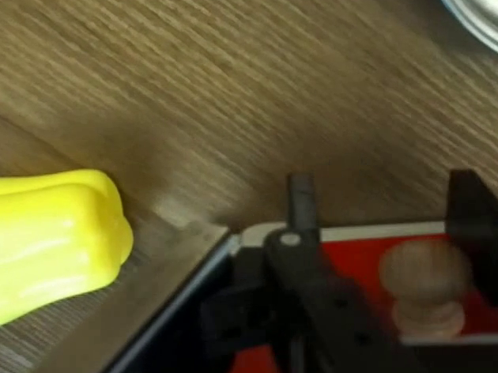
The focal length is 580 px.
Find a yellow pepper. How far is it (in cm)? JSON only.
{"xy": [26, 249], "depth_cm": 18.4}
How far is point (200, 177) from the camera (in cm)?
21.5
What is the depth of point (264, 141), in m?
0.207
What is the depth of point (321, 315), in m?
0.093
